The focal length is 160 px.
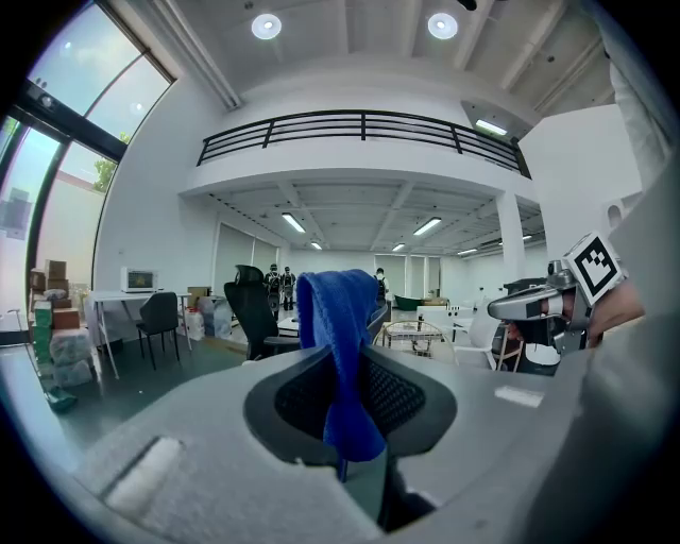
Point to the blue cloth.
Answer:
(337,352)

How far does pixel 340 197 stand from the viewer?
2.864m

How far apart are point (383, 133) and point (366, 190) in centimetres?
95.6

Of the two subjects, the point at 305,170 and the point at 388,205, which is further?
the point at 388,205

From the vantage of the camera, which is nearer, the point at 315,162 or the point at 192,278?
the point at 315,162

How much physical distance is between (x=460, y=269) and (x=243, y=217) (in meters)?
7.489

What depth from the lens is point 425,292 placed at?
17.616 ft

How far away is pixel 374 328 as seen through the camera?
1.163 m

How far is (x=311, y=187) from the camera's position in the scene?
255.0 cm

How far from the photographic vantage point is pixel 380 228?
4282 millimetres

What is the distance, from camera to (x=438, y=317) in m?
3.670

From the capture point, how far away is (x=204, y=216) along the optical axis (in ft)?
8.560

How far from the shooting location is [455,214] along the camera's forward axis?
299.6cm

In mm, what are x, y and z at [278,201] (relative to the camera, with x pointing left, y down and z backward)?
(1288, -1422, -3049)

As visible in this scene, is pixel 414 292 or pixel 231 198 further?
pixel 414 292

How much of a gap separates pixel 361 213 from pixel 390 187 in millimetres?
1172

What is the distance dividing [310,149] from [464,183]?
202.6 centimetres

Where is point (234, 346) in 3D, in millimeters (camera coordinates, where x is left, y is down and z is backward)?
(1606, 1157, -2017)
